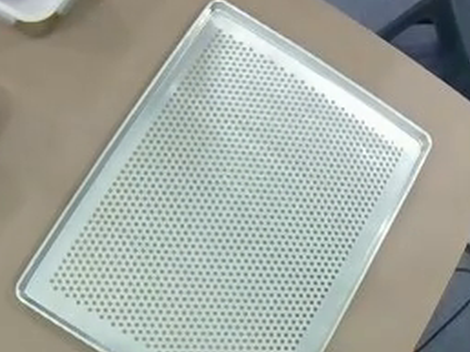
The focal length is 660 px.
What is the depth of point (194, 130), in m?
0.70
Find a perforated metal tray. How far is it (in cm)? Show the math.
Pixel: (228, 217)
Opposite edges: (110, 143), (354, 296)
Apparent size = √((354 - 110)² + (296 - 143)²) = 288 px
Actual size ≈ 31.0 cm
Distance = focal length · actual size / apparent size = 660 · 31.0 / 288 = 71.0 cm
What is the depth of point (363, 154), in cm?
72.9
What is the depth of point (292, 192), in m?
0.71
